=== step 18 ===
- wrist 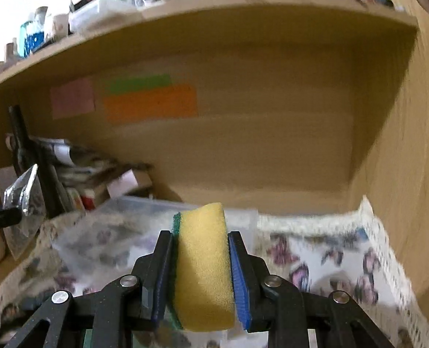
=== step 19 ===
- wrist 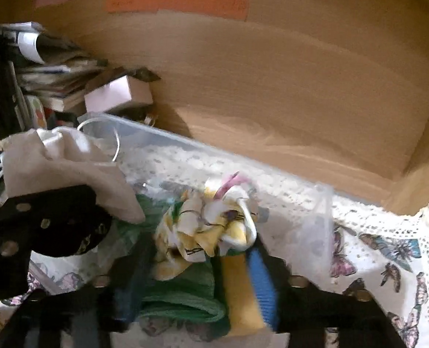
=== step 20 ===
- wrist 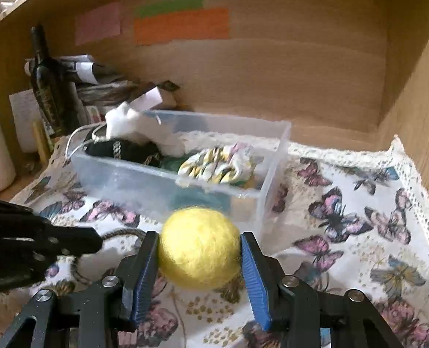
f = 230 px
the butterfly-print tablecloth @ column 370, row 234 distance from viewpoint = 21 cm
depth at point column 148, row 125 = 24 cm
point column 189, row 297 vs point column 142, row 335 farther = Point column 189, row 297
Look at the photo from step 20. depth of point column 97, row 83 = 38 cm
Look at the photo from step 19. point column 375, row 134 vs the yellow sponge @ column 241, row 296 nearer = The yellow sponge @ column 241, row 296
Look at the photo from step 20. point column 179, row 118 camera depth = 35 cm
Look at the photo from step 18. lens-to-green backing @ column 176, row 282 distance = 9 cm
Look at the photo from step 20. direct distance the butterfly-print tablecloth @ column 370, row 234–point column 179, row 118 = 31 cm
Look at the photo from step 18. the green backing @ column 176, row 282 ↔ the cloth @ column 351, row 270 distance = 28 cm
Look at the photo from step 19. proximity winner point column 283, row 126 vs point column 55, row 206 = Point column 55, row 206
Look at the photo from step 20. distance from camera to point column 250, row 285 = 9 cm
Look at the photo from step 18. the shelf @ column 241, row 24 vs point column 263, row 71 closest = The shelf @ column 241, row 24
